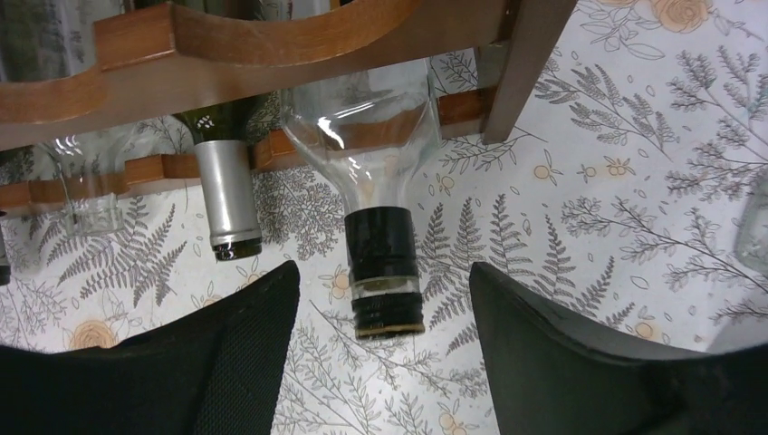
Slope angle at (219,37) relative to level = 43 deg
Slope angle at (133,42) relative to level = 6 deg
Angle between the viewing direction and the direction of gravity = 11 deg
